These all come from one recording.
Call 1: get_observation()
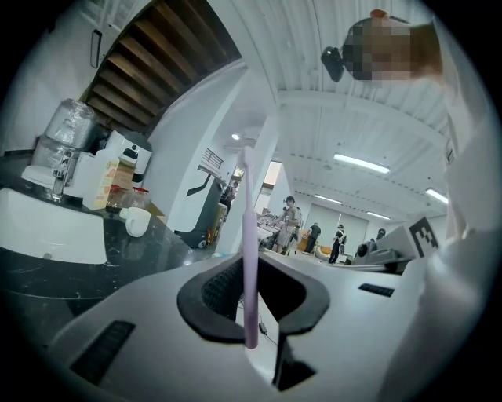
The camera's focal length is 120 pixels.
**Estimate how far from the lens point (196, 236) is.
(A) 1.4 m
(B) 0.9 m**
A

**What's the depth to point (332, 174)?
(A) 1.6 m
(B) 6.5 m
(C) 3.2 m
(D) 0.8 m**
C

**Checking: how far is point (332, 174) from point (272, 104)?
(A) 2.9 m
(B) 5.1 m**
A

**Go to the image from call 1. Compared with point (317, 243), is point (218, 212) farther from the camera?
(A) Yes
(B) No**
B

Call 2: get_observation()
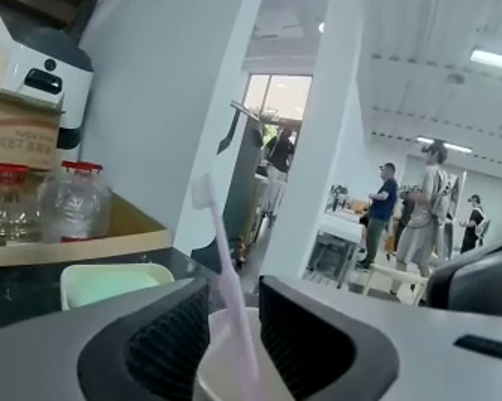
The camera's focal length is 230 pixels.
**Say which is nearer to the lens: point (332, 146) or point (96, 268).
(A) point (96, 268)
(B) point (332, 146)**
A

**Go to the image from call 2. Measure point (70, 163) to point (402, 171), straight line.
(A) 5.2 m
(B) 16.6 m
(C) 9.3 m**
A

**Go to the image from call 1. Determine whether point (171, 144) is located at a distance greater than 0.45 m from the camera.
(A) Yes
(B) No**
A

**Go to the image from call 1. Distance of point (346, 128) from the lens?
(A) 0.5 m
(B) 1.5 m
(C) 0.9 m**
B

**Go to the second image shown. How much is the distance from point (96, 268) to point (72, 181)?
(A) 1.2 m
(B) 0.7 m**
B

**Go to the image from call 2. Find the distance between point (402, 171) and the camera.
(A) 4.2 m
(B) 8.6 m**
A

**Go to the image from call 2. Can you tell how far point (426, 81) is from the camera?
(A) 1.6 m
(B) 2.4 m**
B

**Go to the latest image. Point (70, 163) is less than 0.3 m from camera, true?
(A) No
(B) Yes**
A

